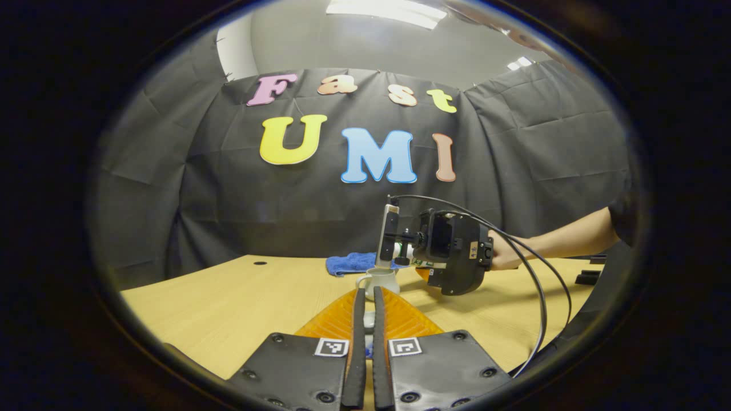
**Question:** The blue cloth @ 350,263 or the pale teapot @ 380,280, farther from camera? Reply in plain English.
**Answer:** The farther one is the blue cloth.

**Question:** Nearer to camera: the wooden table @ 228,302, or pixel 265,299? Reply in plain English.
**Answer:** the wooden table @ 228,302

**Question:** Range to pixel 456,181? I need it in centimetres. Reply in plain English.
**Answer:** 93.9cm, roughly.

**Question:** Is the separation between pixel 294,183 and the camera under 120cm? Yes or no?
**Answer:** Yes.

